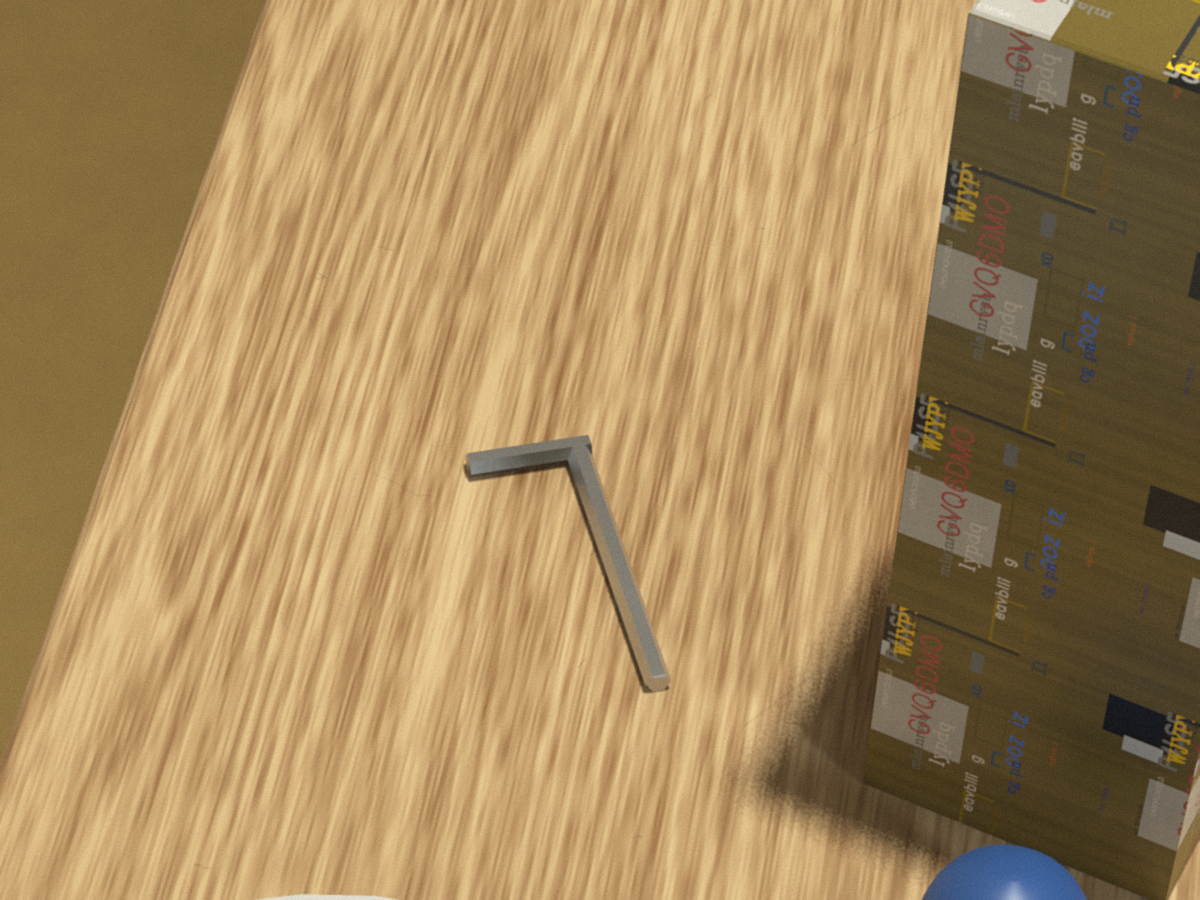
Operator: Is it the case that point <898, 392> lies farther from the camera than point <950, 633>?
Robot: yes
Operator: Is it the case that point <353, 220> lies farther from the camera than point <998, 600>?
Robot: yes
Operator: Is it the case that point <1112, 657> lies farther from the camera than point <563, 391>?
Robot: no
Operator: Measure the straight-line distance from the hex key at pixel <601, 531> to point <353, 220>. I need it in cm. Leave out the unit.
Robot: 11.9
